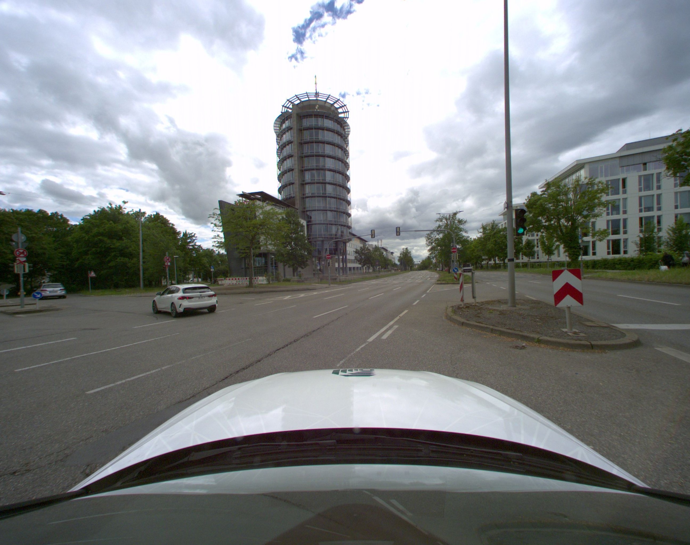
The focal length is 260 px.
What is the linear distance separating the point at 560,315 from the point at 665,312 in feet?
10.2

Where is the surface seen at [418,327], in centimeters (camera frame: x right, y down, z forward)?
(190, 152, 711)

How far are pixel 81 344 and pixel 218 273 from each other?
1740 inches

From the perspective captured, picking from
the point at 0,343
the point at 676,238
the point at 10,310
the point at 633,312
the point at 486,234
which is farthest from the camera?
the point at 486,234

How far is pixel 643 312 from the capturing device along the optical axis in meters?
7.25

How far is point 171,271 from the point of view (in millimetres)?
32825

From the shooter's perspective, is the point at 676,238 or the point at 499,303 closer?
the point at 499,303

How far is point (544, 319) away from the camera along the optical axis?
638cm

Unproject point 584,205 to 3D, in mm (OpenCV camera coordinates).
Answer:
(23037, -6380, 25366)

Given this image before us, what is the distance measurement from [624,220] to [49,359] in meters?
68.4

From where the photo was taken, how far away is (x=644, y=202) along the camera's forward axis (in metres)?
44.2

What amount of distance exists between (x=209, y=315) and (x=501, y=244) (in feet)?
217

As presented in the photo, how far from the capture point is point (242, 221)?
2830cm

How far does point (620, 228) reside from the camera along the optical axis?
1953 inches

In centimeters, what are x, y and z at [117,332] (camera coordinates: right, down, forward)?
(-796, 208, 885)

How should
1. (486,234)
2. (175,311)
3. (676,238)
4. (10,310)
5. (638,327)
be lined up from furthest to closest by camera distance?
1. (486,234)
2. (676,238)
3. (10,310)
4. (175,311)
5. (638,327)

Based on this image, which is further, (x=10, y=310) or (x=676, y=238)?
(x=676, y=238)

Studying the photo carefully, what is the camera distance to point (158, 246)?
3308cm

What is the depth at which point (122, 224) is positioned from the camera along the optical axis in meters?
35.7

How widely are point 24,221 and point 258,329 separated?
59.7 meters

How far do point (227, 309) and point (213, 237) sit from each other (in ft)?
56.3

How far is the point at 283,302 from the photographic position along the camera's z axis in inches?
614

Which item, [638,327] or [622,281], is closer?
[638,327]
